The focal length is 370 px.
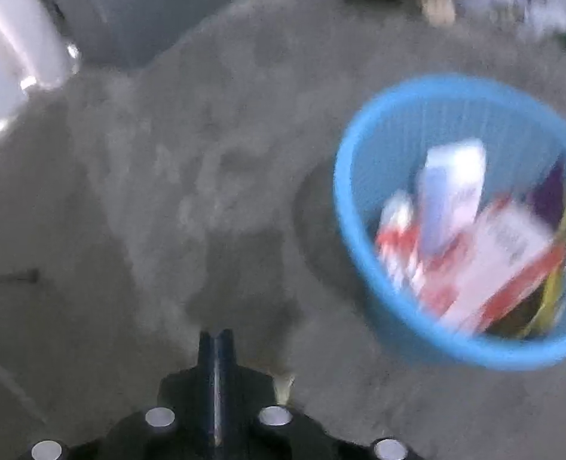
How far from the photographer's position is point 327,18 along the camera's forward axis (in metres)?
0.801

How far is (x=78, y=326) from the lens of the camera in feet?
1.465

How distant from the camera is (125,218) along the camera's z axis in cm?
54.0

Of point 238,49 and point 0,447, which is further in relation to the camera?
point 238,49

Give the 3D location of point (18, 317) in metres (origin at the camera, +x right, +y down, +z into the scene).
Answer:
(-0.419, 0.139, 0.459)

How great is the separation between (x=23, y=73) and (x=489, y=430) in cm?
126.9

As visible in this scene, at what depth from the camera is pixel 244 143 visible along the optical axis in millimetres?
595

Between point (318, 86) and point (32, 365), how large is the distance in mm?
684

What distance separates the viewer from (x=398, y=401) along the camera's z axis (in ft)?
1.226

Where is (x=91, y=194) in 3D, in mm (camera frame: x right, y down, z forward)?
(-329, -67, 572)

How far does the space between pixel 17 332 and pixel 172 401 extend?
0.545m

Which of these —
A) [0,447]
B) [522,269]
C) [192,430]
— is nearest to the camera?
[192,430]

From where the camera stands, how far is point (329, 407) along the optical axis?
0.381m

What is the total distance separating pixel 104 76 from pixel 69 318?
2.094 ft

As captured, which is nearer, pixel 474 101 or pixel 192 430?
pixel 192 430

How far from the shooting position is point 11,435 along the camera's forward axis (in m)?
0.352

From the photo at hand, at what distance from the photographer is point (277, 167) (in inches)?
22.12

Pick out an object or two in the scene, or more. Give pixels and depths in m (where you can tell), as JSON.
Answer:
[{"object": "blue basket", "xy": [352, 196]}, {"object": "bare concrete floor", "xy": [149, 196], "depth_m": 0.559}]
